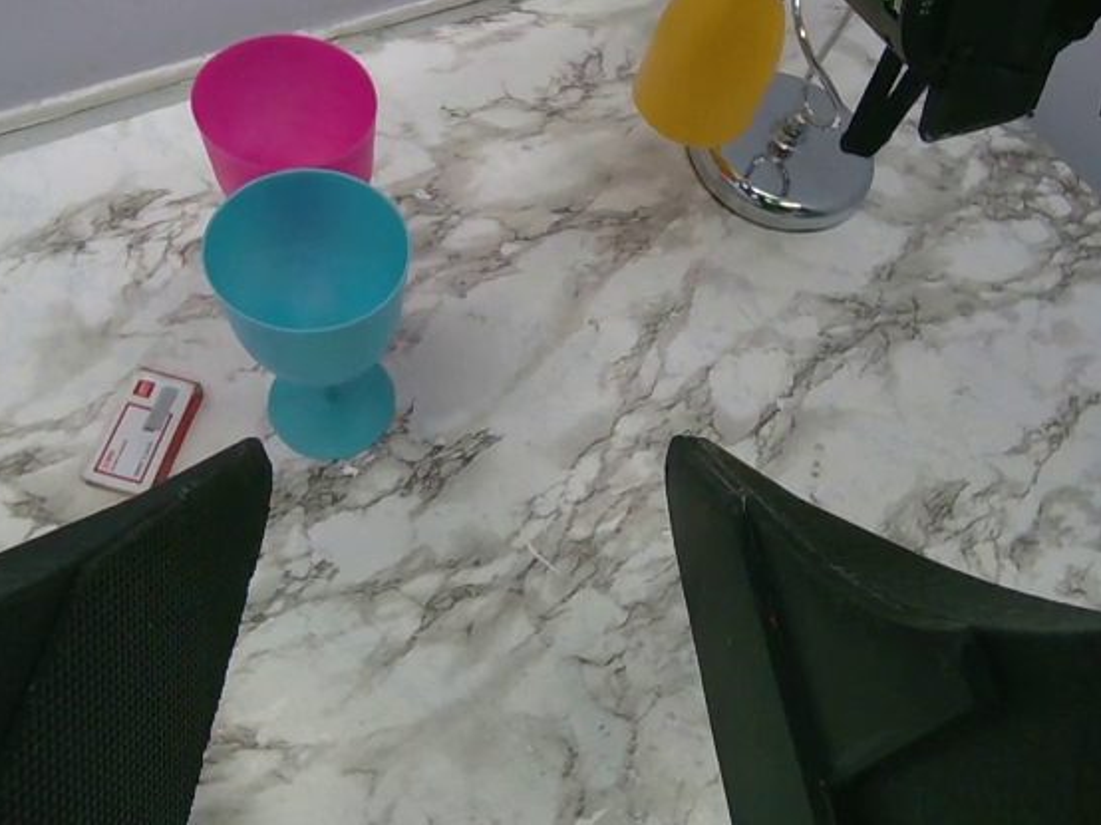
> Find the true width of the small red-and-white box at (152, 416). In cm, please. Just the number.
4.2
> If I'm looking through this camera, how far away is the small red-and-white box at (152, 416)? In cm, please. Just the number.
43.4
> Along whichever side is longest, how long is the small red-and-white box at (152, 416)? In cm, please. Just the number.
6.9
